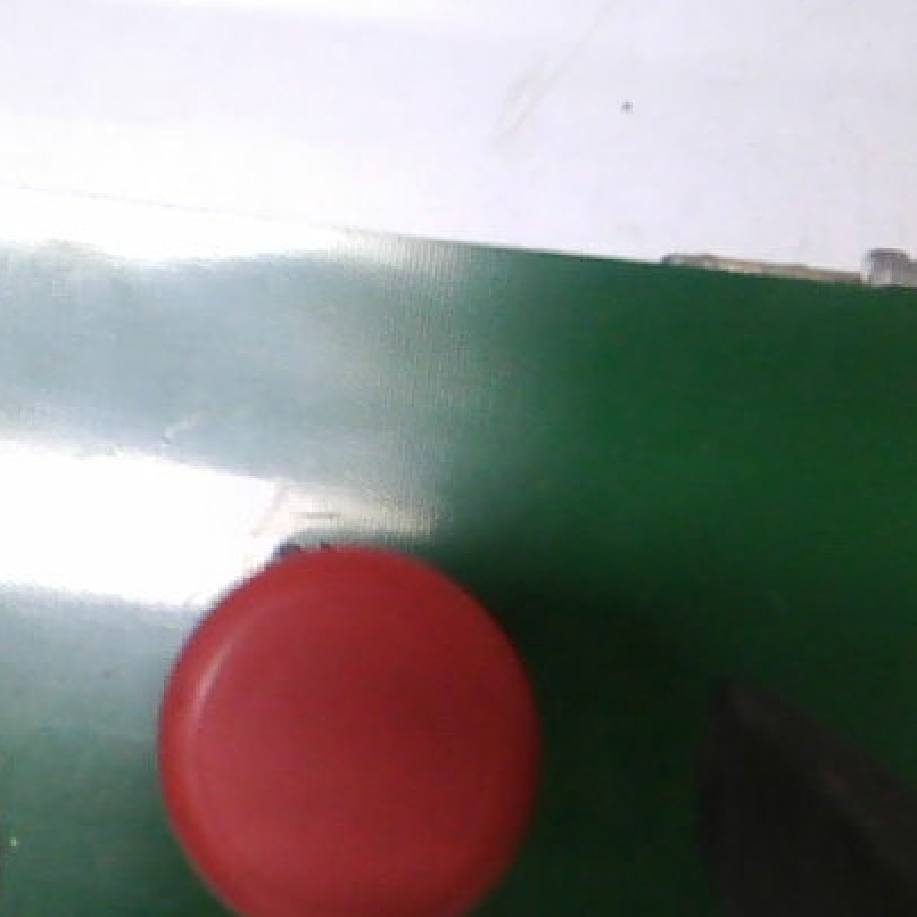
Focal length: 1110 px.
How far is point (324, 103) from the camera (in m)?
0.259
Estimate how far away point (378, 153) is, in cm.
25.6
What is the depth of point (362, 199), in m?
0.255
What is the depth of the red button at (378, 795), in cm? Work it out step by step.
True size ~ 4.0 cm
Opposite edges: (241, 588), (459, 916)
Size in the image = sqrt((459 - 241)**2 + (916 - 588)**2) = 394 px
Distance from the camera = focal length * true size / size in the image = 1110 * 4.0 / 394 = 11.3 cm
